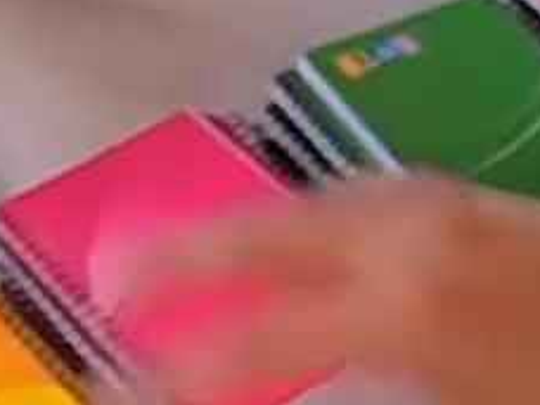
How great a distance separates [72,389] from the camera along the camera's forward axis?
0.506 meters

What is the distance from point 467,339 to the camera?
14.12 inches

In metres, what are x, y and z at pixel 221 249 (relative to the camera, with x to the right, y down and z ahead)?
(-0.012, 0.011, 0.397)

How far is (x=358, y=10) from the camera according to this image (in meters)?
0.819

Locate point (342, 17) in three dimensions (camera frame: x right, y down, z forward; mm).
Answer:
(36, -91, 811)

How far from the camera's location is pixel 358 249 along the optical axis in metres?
0.379

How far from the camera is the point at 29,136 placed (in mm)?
731

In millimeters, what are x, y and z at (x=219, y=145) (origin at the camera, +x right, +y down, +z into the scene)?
(-17, -19, 555)

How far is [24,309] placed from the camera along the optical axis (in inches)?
20.81

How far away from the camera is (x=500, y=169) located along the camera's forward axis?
0.539 meters

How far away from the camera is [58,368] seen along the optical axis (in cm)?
51.1

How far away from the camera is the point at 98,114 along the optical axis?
74.0 centimetres
